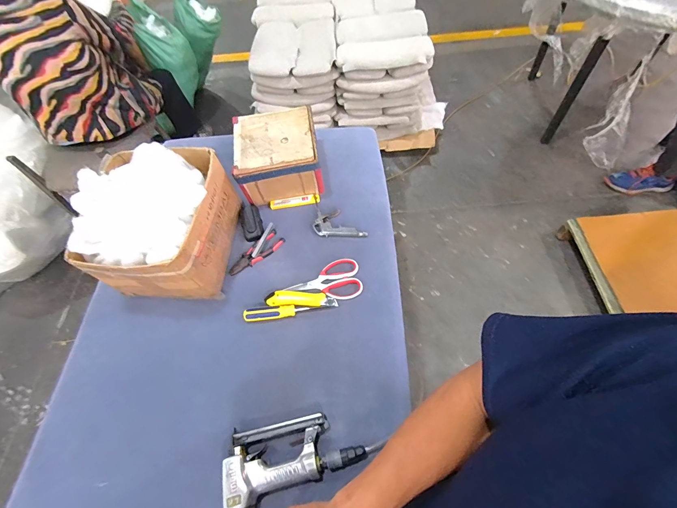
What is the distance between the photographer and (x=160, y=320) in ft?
2.44

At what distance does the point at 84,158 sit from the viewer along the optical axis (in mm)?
1492

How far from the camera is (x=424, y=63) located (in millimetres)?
1458

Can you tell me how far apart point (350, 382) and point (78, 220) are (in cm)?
64.3

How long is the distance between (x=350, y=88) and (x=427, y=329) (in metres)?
1.24

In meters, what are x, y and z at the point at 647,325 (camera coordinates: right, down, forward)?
(0.181, 0.042, 0.186)

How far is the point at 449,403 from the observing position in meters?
0.36

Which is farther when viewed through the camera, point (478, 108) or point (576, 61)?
point (478, 108)

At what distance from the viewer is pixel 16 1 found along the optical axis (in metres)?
1.10

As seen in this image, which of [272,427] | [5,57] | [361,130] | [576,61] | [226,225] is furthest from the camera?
[576,61]

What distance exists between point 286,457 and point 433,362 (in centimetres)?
92.2

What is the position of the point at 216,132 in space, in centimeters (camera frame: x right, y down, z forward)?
(-82.7, -82.4, 215.1)

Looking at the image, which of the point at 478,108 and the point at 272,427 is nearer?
the point at 272,427

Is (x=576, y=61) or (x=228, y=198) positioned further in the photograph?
(x=576, y=61)

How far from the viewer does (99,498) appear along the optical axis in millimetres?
586

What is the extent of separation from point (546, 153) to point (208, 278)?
1.91 metres

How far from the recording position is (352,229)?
81.7cm

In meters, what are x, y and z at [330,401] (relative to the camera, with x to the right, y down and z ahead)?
(-0.017, 0.297, 0.640)

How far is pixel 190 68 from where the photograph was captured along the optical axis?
191.0 cm

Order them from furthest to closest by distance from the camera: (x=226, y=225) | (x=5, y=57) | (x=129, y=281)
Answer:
(x=5, y=57) → (x=226, y=225) → (x=129, y=281)

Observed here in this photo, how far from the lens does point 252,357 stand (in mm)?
685

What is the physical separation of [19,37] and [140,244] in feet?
3.89

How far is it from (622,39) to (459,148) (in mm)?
1247
